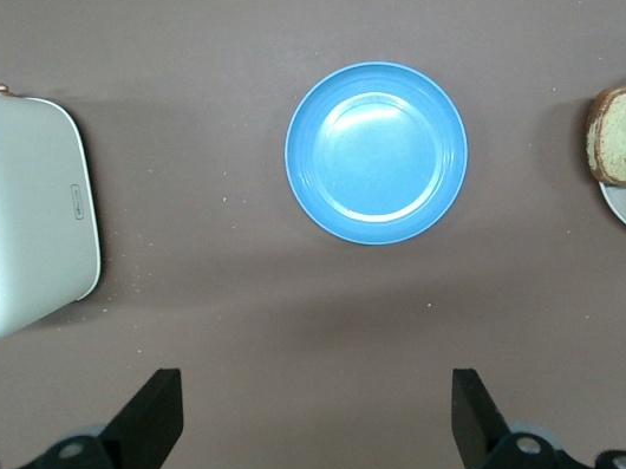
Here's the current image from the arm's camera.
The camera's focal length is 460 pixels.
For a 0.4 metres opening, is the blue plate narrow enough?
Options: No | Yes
Yes
